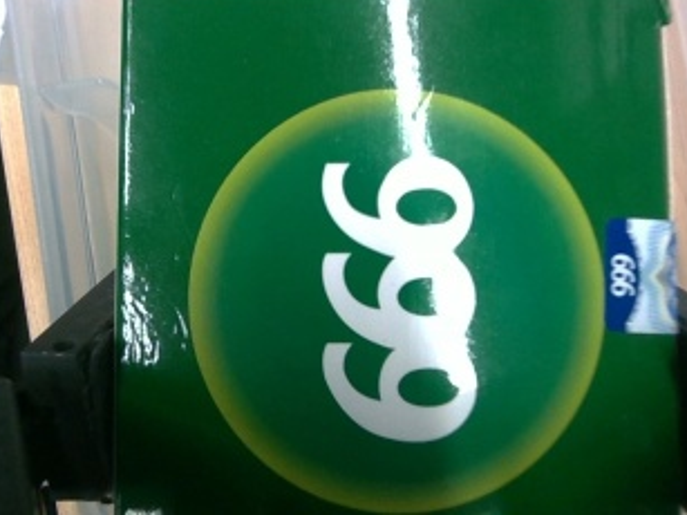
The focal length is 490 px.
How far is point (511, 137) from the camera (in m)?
0.063
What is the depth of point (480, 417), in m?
0.062
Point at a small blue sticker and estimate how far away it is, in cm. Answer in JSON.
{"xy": [643, 245], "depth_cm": 6.3}
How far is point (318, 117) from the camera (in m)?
0.064
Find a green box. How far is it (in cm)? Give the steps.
Position in the image: (394, 292)
Edges: (119, 247), (670, 247)
Size in the image = 670 - 119 = 551 px
Actual size ≈ 7.2 cm
Distance = focal length · actual size / size in the image = 490 · 7.2 / 551 = 6.4 cm
